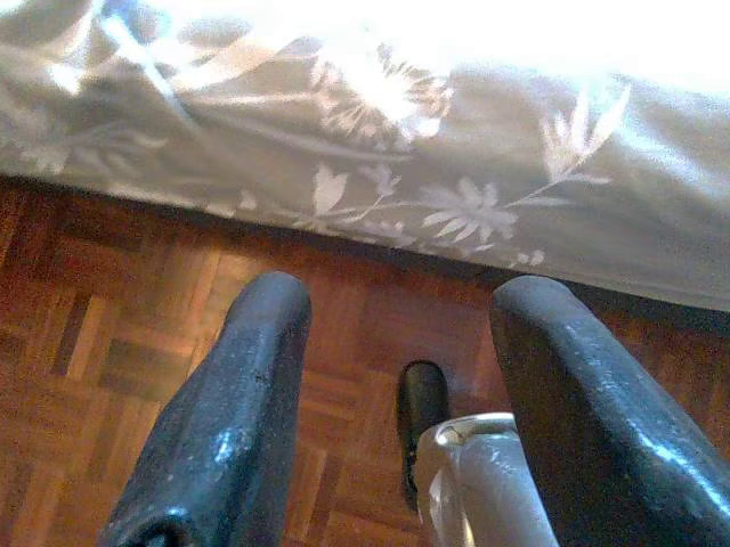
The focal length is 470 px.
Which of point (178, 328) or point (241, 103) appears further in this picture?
point (178, 328)

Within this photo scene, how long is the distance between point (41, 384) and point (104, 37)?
2.041ft

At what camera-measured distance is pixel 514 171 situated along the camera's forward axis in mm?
290

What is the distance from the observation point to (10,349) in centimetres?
71.0

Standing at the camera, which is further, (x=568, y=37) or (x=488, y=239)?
(x=488, y=239)

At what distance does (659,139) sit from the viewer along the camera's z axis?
26.1 cm

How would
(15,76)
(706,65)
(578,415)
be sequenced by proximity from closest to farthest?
1. (578,415)
2. (706,65)
3. (15,76)

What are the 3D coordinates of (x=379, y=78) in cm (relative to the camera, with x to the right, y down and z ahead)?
(0.8, -11.9, 27.5)

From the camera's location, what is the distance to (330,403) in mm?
673

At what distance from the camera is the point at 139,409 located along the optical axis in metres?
0.686

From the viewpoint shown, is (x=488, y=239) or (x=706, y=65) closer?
(x=706, y=65)

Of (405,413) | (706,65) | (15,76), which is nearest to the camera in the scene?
(706,65)

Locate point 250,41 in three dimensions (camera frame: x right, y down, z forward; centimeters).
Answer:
(-7.2, -14.4, 28.1)

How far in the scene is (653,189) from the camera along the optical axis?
275mm

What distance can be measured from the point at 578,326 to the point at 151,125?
33.5 centimetres

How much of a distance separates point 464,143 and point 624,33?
105 millimetres

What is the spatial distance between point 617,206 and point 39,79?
1.280 ft

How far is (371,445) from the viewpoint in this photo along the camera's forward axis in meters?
0.664

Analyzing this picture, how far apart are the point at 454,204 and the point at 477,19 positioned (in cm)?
12.6

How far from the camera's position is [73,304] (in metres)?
0.710

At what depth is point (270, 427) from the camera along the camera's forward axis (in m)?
0.064

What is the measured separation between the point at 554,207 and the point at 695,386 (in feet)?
1.701

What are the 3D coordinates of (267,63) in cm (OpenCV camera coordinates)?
(-6.1, -13.2, 28.3)
